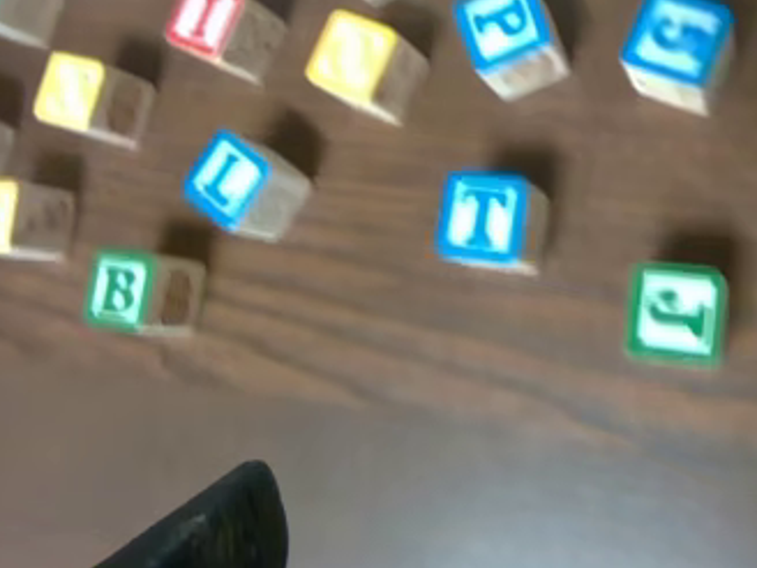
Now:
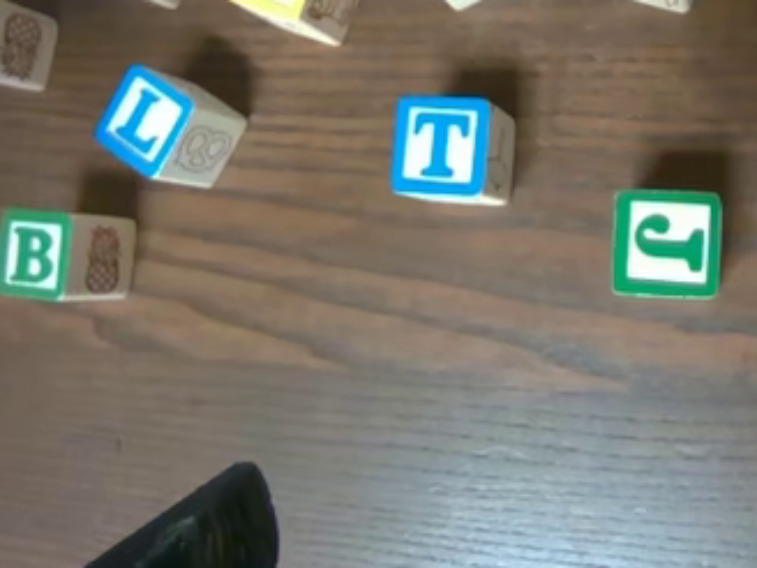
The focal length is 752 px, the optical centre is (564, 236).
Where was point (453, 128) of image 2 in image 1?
[493, 201]
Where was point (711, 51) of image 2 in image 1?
[726, 148]
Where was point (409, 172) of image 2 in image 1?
[452, 237]
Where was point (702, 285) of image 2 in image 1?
[706, 355]
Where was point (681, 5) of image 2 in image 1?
[700, 107]
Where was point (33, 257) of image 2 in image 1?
[118, 291]
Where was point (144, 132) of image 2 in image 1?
[224, 188]
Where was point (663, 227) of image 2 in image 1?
[672, 300]
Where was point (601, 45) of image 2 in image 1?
[628, 136]
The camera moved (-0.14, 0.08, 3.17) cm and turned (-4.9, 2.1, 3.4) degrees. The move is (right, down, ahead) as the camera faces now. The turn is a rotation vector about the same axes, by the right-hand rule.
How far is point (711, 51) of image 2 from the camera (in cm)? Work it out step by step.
Same point in image 1: (726, 148)
Lens distortion: small
Without the rotation = (726, 148) rotated by (4.9, -2.1, -3.4) degrees = (692, 74)
Shift in y = 74 - 51 = 23 px
Pixels from centre = 74 - 236 = -162 px
Depth = (focal length * move down - pixels from centre * move ahead) / shift = (752 * 0.08 - (-162) * 3.17) / 23 = (60.16 - (-513.54)) / 23 = 573.7 / 23 = 24.9 cm
